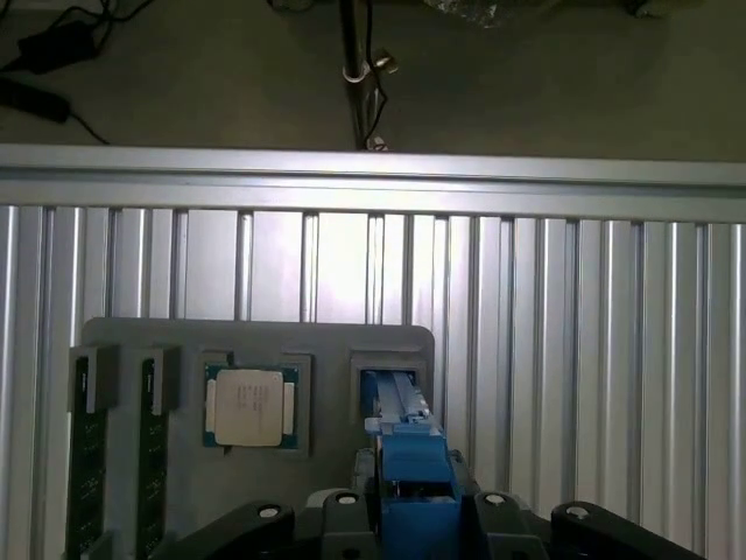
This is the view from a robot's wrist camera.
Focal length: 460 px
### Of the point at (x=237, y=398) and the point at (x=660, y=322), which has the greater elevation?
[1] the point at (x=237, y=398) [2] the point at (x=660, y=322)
[1] the point at (x=237, y=398)

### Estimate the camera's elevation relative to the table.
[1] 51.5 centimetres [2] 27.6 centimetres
[2] 27.6 centimetres

